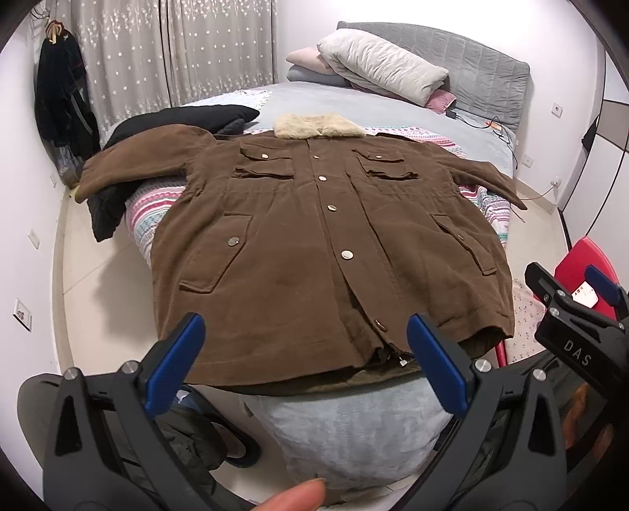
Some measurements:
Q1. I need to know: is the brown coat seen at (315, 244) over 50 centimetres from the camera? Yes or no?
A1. no

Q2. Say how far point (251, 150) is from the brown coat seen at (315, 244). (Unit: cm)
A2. 33.8 centimetres

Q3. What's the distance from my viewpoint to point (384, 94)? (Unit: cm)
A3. 132.3 centimetres

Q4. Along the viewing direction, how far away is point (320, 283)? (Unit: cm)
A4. 22.9 centimetres

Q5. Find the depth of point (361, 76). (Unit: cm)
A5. 131.1 centimetres

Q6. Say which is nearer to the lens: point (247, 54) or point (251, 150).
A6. point (251, 150)

